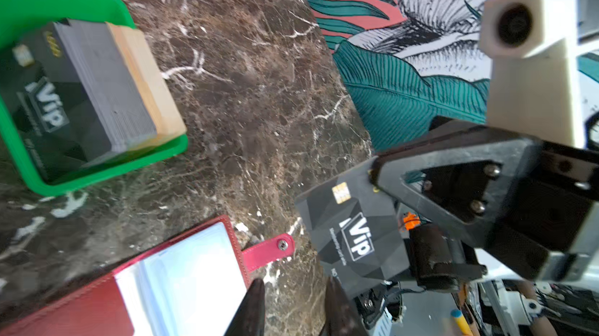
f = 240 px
How far forward, along the gripper's axis, is the green tray seen at column 11, row 0 from the tips of the jaws? I need it in cm. Tell me briefly. -> Around 12.0 cm forward.
Compute the x-y correction (end-effector frame, no approach) needed to point the gripper at the green tray seen at column 11, row 0. I need it in cm. Tell me briefly. -> Correction is 17.9 cm to the left and 10.0 cm up.
